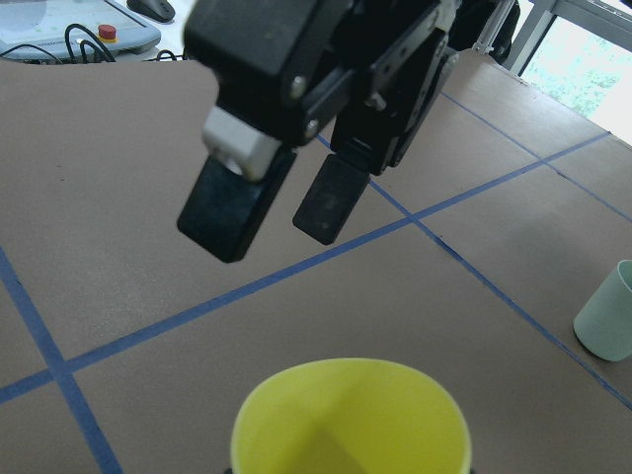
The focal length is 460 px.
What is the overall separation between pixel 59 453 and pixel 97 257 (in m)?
0.158

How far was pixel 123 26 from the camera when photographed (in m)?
0.852

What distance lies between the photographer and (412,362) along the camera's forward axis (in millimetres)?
393

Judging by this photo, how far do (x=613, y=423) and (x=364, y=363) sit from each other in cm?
36.7

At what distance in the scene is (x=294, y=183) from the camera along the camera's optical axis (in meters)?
0.534

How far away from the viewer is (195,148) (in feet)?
1.720

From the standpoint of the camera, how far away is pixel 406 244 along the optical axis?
51.3 centimetres

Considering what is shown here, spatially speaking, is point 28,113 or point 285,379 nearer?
point 285,379

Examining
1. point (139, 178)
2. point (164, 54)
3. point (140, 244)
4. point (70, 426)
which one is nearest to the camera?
point (70, 426)

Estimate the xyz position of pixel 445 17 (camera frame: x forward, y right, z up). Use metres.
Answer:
(0.149, 0.042, 0.072)

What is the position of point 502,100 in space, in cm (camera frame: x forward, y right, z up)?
(98.4, 40.0, 29.8)

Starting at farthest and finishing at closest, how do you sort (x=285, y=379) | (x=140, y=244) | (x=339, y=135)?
(x=140, y=244), (x=339, y=135), (x=285, y=379)

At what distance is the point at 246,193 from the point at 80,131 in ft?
1.462

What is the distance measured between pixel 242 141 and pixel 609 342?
1.578ft

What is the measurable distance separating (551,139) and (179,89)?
707 mm

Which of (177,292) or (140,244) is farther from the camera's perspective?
(140,244)

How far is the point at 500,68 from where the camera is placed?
1161 mm

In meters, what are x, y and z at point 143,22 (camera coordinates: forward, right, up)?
(0.894, -0.337, 0.424)

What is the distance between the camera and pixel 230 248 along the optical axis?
0.121 meters

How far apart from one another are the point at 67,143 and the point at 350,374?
422 millimetres

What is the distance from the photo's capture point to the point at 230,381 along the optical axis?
0.330 metres

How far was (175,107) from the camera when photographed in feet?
1.888
